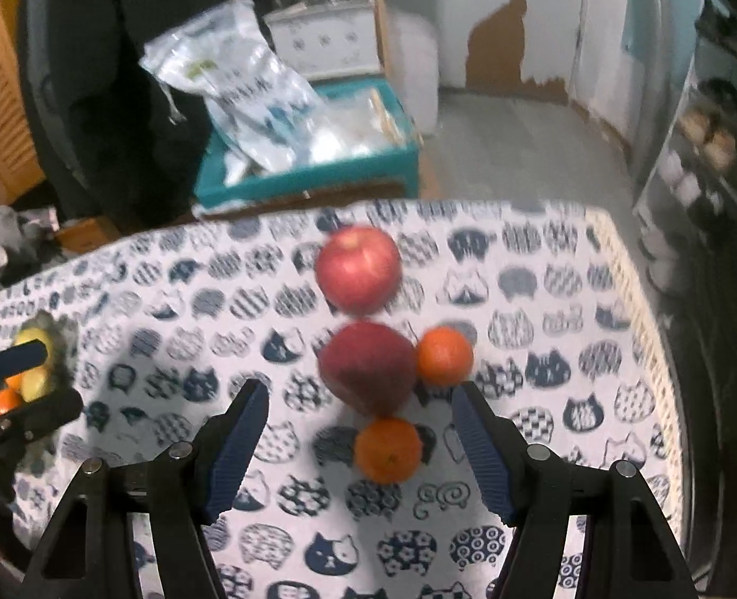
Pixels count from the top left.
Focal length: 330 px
* **the dark red apple at (368, 366) compared to pixel (194, 59), nearer:** The dark red apple at (368, 366)
* **greater camera distance (pixel (303, 310), pixel (224, 519)):** Pixel (303, 310)
* **farther one between pixel (430, 548) and pixel (448, 176):** Pixel (448, 176)
* **pixel (448, 176) ↔ the dark red apple at (368, 366) distance:** 87 cm
* **the brighter red apple at (359, 269) distance from viewpoint:** 24 cm
* **pixel (625, 232) camera range:** 77 cm
* **pixel (622, 218) camera distance:** 80 cm
* **est. distance the brighter red apple at (359, 269) to pixel (224, 519):** 23 cm
